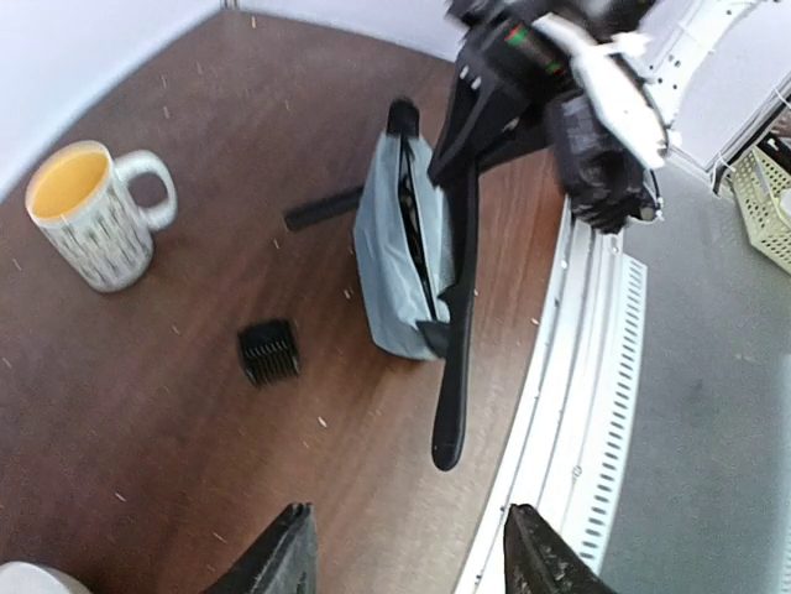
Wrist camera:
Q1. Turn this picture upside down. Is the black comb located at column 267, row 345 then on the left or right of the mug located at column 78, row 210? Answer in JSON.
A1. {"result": "left"}

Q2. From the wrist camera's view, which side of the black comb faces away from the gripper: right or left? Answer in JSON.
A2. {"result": "left"}

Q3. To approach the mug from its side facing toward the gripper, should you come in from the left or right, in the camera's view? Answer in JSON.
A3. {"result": "right"}

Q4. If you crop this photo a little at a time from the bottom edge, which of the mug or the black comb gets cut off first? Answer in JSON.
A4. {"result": "the black comb"}

